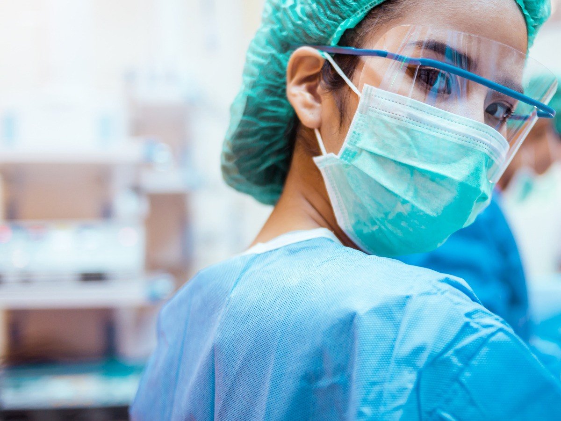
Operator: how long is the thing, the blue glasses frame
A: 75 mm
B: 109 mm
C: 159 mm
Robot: C
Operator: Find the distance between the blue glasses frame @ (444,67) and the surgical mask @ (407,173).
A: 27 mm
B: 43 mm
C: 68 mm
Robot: C
